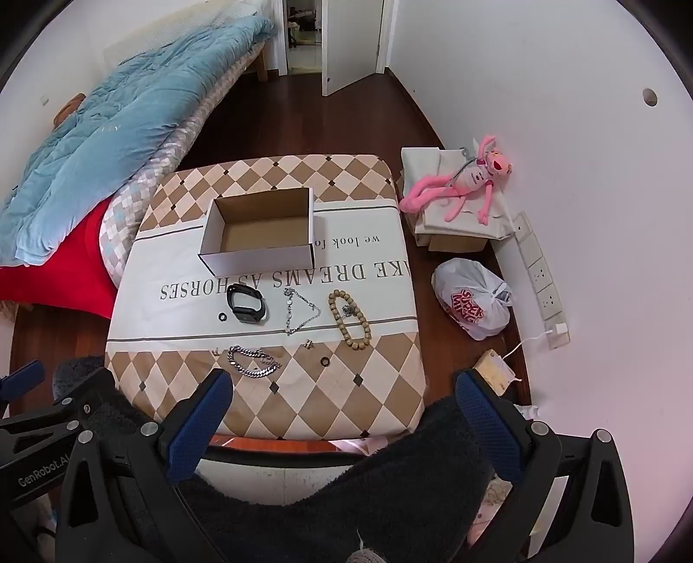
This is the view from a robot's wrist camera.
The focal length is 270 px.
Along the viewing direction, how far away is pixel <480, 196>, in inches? 33.0 in
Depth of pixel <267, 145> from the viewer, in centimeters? 125.1 cm
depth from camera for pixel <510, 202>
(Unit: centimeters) 75.9 cm
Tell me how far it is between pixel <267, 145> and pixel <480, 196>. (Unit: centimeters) 110.3 cm
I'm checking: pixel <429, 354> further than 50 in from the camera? no
